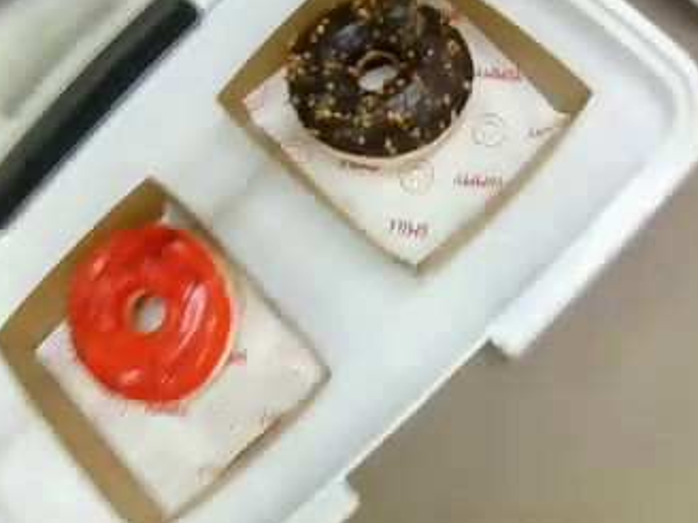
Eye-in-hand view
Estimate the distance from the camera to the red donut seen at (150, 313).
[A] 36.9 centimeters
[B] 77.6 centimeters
[A]
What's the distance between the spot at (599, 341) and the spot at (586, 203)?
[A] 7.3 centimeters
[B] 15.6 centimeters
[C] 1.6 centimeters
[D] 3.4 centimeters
[A]
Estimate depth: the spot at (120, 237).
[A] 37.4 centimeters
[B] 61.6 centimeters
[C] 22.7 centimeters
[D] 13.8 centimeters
[A]
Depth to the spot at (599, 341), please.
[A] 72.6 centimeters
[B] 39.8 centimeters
[B]
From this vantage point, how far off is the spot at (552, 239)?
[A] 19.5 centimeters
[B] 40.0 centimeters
[B]
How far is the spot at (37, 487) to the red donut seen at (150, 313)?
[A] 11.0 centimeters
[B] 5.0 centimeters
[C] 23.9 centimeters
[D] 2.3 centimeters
[A]
